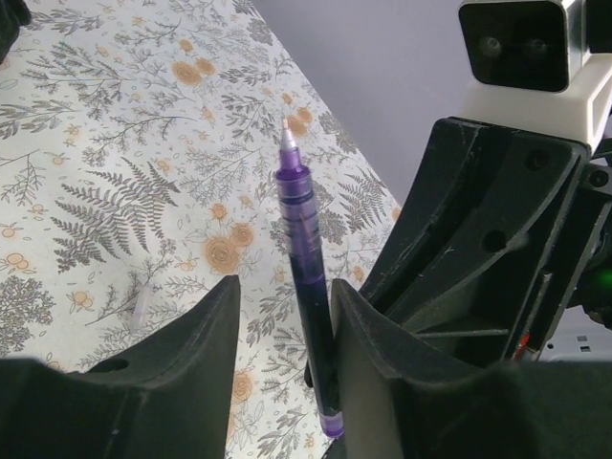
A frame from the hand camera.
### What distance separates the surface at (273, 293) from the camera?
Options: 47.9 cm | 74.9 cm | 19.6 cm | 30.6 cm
47.9 cm

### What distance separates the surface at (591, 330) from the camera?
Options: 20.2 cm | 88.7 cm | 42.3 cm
42.3 cm

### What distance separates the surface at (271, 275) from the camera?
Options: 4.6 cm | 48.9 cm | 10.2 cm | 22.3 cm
48.9 cm

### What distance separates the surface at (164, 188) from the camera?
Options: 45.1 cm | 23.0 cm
45.1 cm

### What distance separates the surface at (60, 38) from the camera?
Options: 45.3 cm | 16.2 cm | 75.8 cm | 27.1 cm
45.3 cm

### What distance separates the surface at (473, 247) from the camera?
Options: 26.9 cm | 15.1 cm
15.1 cm

